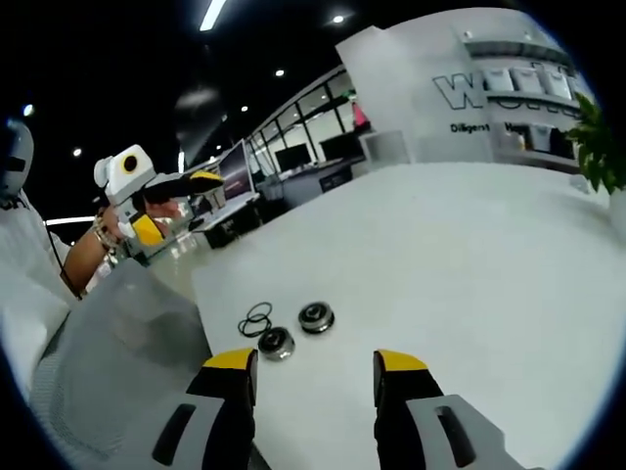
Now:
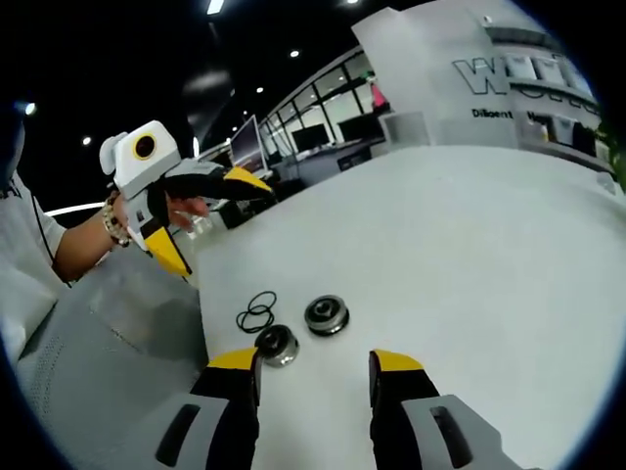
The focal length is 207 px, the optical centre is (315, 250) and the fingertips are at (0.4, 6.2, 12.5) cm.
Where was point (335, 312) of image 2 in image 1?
[323, 314]
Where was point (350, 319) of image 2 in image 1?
[335, 320]
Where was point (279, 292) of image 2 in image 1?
[273, 302]
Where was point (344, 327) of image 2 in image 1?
[330, 326]
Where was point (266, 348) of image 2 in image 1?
[267, 345]
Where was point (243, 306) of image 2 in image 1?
[242, 316]
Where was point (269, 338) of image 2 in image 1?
[270, 337]
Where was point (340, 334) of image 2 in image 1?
[328, 332]
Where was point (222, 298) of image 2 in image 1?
[221, 310]
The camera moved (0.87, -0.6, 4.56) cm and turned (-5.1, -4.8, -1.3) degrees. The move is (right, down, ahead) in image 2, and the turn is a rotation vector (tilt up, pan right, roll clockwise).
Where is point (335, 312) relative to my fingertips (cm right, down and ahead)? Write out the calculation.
Same point in image 1: (323, 314)
Lens distortion: small
Corrected for the turn = (323, 314) rotated by (5.1, 4.8, 1.3) degrees = (339, 295)
Disparity in y = 295 - 312 = -17 px
Pixels from centre = 295 - 250 = 45 px
Depth = (focal length · move down - pixels from centre · move ahead) / disparity = (207 · (-0.6) - 45 · 4.56) / (-17) = (-124.2 - 205.2) / (-17) = -329.4 / (-17) = 19.4 cm
Right of the camera ≈ 2.0 cm
Down from the camera ≈ 6.0 cm
Offset = (right, down, depth) - fingertips = (2.0, 6.0, 19.4) - (0.4, 6.2, 12.5) = (1.6, -0.2, 6.9) cm
If I closed now, would that point be between the fingertips? no
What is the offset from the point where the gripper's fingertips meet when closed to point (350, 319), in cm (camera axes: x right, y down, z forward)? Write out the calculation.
Same point in image 1: (335, 320)
Lens distortion: small
Corrected for the turn = (335, 320) rotated by (5.1, 4.8, 1.3) degrees = (351, 301)
Disparity in y = 301 - 319 = -18 px
Pixels from centre = 301 - 250 = 51 px
Depth = (focal length · move down - pixels from centre · move ahead) / disparity = (207 · (-0.6) - 51 · 4.56) / (-18) = (-124.2 - 232.56) / (-18) = -356.76 / (-18) = 19.8 cm
Right of the camera ≈ 3.5 cm
Down from the camera ≈ 6.9 cm
Offset = (right, down, depth) - fingertips = (3.5, 6.9, 19.8) - (0.4, 6.2, 12.5) = (3.1, 0.7, 7.3) cm
If I closed now, would that point be between the fingertips? no
